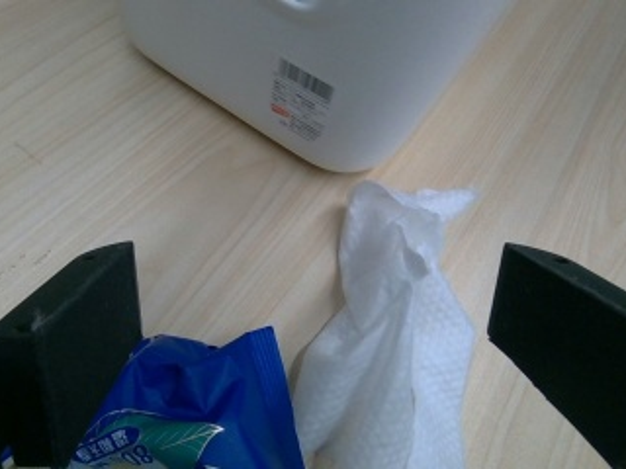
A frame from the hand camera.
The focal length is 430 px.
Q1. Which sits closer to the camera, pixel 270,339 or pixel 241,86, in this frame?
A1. pixel 270,339

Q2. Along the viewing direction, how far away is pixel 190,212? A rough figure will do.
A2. 0.20 m

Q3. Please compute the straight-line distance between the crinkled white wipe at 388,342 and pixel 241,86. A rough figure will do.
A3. 0.13 m

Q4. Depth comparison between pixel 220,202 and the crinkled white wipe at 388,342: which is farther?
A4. pixel 220,202

